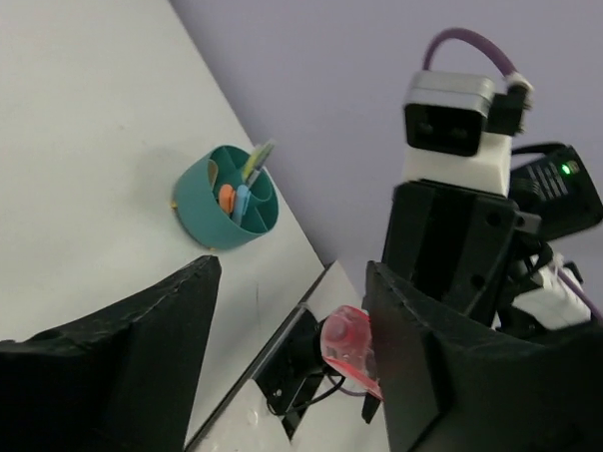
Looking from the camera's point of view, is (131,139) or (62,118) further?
(131,139)

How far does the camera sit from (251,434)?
54.4 cm

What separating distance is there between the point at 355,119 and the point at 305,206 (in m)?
0.22

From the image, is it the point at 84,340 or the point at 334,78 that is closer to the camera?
the point at 84,340

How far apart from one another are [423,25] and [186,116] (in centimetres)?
44.5

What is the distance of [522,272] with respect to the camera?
1.063 feet

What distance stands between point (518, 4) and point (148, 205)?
647 millimetres

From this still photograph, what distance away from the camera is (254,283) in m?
0.67

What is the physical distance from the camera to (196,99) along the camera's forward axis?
73.7 cm

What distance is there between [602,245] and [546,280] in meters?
0.41

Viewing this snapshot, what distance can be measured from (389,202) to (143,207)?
1.572 feet

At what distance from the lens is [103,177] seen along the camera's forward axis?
0.52 m

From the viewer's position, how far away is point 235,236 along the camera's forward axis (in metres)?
0.57

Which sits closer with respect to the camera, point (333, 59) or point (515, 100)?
point (515, 100)

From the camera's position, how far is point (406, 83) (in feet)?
2.34

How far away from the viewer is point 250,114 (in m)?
0.86

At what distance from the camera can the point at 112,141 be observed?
1.811 feet

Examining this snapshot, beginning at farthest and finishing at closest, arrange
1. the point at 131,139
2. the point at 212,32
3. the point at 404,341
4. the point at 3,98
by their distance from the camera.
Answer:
the point at 212,32 → the point at 131,139 → the point at 3,98 → the point at 404,341

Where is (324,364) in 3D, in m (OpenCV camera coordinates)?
(0.037, 0.218, 0.616)

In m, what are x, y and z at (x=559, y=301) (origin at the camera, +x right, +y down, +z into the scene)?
(0.276, 0.081, 0.413)

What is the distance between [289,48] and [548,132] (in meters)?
0.50

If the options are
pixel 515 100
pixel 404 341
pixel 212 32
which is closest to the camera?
pixel 404 341

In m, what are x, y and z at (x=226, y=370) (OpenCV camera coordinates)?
(-0.107, 0.205, 0.557)
